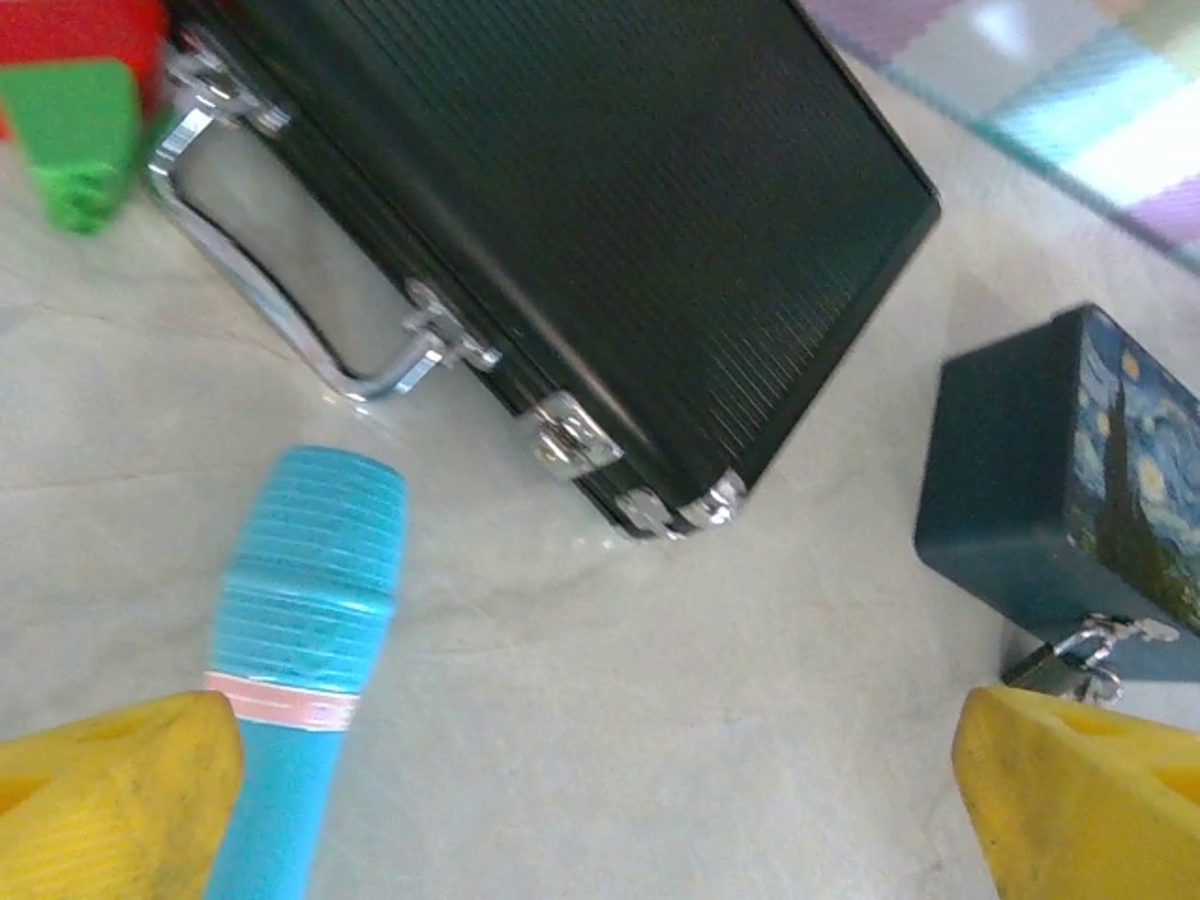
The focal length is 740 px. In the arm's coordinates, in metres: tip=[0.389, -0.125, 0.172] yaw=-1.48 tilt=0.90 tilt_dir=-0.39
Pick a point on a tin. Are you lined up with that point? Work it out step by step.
Tin: pixel (1060, 469)
Where the gripper would land, going straight down: (362, 713)
Gap right in the image ≈ 0.266 m
Gap up in the image ≈ 0.091 m
Image right, in the arm's axes = (cos(yaw), sin(yaw)) = (cos(-1.48), sin(-1.48)) = (0.091, -0.996)
Image up, in the arm's axes = (-sin(yaw), cos(yaw)) = (0.996, 0.091)
Move = gap right × image right + gap up × image up = 0.266 × (0.091, -0.996) + 0.091 × (0.996, 0.091) = (0.115, -0.257) m
Target = tip + move = (0.389, -0.125) + (0.115, -0.257) = (0.504, -0.382) m
Length of the move = √(0.115² + (-0.257)²) = 0.282 m
Lined up (within 0.02 m)? 0.282 ≥ 0.02, so no
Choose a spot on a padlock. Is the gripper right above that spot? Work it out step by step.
Padlock: pixel (1077, 655)
Where the gripper would land, going straight down: (362, 713)
Gap right in the image ≈ 0.334 m
Gap up in the image ≈ 0.020 m
Image right, in the arm's axes = (cos(yaw), sin(yaw)) = (cos(-1.48), sin(-1.48)) = (0.091, -0.996)
Image up, in the arm's axes = (-sin(yaw), cos(yaw)) = (0.996, 0.091)
Move = gap right × image right + gap up × image up = 0.334 × (0.091, -0.996) + 0.020 × (0.996, 0.091) = (0.050, -0.331) m
Target = tip + move = (0.389, -0.125) + (0.050, -0.331) = (0.439, -0.456) m
Length of the move = √(0.050² + (-0.331)²) = 0.335 m
Lined up (within 0.02 m)? 0.335 ≥ 0.02, so no
